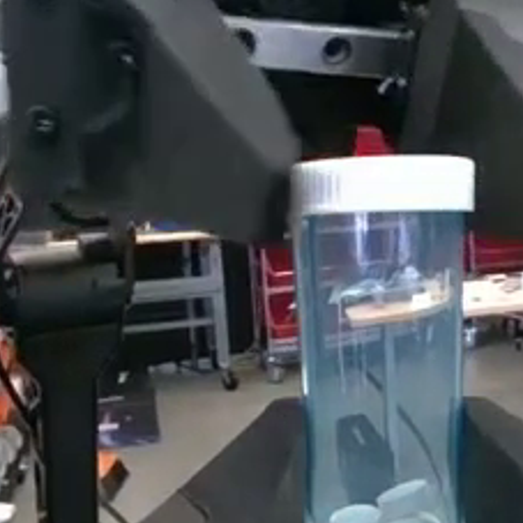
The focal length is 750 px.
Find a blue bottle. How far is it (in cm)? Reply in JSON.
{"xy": [383, 411], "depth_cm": 9.7}
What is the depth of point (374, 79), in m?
0.172
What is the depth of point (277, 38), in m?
0.159
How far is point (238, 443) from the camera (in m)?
0.087
